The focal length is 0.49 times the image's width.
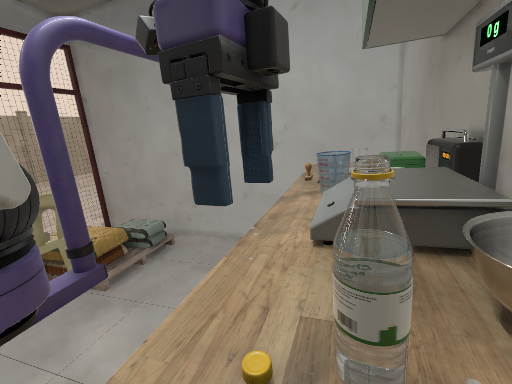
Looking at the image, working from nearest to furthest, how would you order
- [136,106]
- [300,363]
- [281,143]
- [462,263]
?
[300,363], [462,263], [281,143], [136,106]

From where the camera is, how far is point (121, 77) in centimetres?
293.2

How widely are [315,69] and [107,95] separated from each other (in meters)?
2.393

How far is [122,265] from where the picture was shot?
2316 mm

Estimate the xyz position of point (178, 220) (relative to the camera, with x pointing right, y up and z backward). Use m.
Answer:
(-0.939, -0.345, -3.164)

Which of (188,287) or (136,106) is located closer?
(188,287)

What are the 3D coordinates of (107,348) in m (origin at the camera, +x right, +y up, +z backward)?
(-0.860, -0.906, -1.512)

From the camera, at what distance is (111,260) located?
2.351 m

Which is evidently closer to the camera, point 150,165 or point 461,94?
point 461,94

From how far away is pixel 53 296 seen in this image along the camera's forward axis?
354mm

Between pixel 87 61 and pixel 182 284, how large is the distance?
2801mm

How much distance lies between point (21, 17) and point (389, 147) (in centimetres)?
376.8

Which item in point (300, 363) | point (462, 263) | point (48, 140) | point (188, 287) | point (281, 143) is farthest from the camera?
point (281, 143)

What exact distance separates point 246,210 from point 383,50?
6.161 feet

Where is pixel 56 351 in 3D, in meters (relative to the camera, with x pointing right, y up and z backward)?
(-1.164, -0.930, -1.524)

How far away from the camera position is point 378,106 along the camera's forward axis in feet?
7.091

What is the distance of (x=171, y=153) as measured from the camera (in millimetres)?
2959

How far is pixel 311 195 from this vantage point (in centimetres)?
92.4

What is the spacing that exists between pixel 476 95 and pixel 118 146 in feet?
11.029

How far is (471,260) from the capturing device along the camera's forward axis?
0.435 metres

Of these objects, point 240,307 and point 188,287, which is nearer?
point 240,307

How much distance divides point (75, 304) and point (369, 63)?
2952mm

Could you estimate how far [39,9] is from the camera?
277.5 centimetres
